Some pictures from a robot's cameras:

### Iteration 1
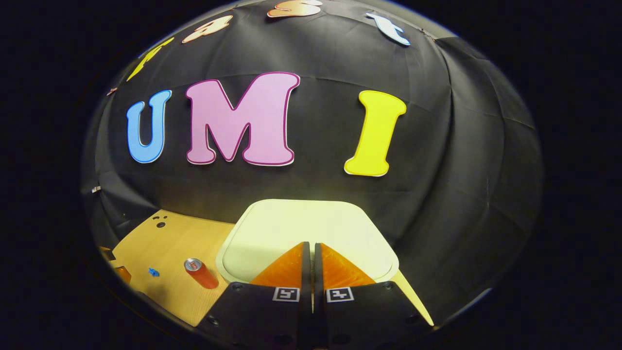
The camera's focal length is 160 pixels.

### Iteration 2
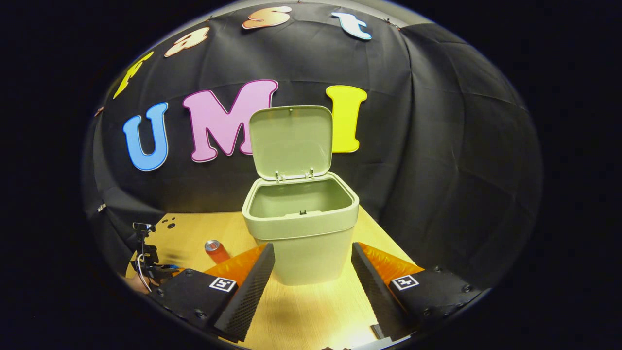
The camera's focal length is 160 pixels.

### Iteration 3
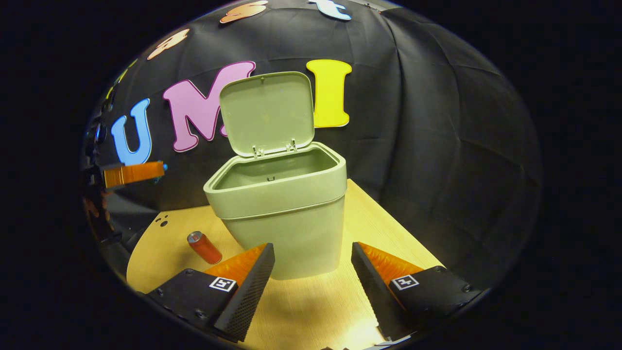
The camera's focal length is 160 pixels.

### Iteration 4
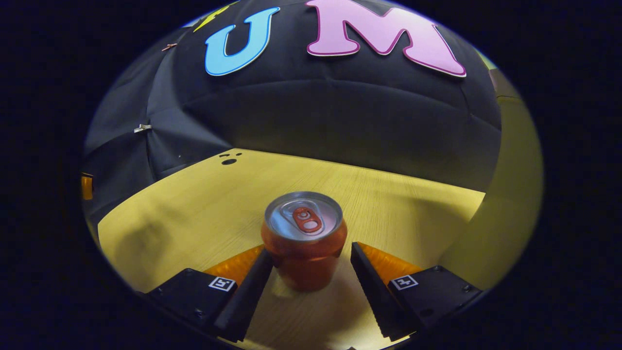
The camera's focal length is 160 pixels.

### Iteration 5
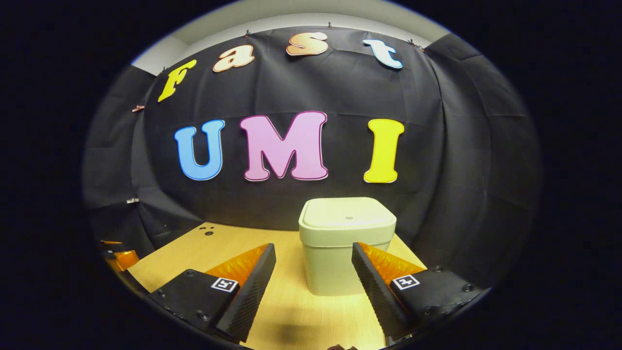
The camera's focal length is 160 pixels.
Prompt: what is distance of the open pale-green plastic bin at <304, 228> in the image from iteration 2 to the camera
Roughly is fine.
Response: 227 millimeters.

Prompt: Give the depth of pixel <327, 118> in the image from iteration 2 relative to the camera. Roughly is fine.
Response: 334 millimeters.

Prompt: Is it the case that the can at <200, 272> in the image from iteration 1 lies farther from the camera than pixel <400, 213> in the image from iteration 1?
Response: No.

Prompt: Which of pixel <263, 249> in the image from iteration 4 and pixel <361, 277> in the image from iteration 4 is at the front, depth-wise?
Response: Pixel <361, 277> in the image from iteration 4.

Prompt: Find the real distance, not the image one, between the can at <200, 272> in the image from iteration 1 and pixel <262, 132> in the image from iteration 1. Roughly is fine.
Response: 441 millimeters.

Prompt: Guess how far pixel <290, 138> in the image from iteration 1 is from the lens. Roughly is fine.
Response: 405 millimeters.

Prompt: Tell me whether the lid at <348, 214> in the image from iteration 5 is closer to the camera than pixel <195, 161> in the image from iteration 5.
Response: Yes.

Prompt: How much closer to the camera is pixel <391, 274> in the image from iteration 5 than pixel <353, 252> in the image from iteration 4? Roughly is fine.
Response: 51 millimeters.

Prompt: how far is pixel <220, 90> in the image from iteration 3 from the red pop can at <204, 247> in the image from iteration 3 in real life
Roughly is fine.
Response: 526 millimeters.

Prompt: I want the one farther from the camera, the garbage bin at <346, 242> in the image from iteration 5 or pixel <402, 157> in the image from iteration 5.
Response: Pixel <402, 157> in the image from iteration 5.

